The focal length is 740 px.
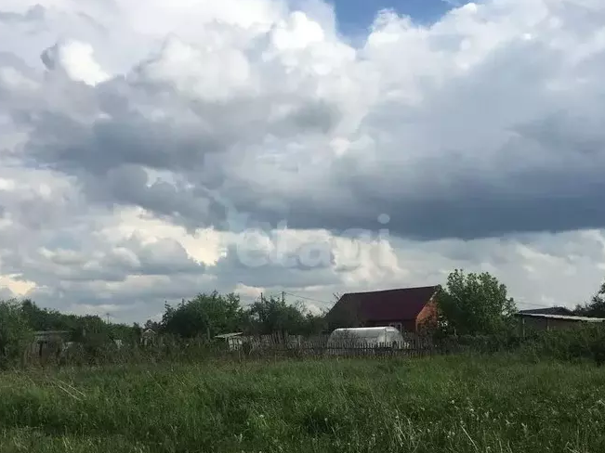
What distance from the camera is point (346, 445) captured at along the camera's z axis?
815 centimetres

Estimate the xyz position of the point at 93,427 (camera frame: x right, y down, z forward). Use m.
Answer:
(-2.96, 2.86, 10.46)

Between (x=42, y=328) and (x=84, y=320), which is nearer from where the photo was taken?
(x=84, y=320)

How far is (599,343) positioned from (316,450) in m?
15.0

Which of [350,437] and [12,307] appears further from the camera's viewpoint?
[12,307]

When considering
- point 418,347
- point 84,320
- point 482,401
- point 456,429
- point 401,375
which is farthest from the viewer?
point 84,320

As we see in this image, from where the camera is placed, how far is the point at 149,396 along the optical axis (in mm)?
11809

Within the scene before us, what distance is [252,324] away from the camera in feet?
176

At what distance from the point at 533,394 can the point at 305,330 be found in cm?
4002

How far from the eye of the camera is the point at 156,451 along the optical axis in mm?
8781

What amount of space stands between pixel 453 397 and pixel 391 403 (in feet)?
3.10

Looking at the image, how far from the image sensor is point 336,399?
10650mm

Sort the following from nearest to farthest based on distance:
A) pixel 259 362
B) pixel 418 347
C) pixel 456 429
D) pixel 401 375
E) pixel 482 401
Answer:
pixel 456 429 → pixel 482 401 → pixel 401 375 → pixel 259 362 → pixel 418 347

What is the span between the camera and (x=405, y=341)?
30232 mm

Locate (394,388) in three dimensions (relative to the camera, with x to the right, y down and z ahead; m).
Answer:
(1.54, 2.72, 12.31)

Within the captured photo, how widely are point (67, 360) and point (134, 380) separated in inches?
315

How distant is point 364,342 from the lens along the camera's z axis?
2814 centimetres

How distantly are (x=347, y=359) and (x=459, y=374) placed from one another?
6.92 meters

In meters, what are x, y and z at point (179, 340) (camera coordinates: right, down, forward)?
(-3.56, 3.32, 21.50)

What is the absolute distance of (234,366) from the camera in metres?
17.7

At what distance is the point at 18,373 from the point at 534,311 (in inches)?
1858

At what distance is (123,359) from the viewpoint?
19.9m

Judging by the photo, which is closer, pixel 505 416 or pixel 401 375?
pixel 505 416
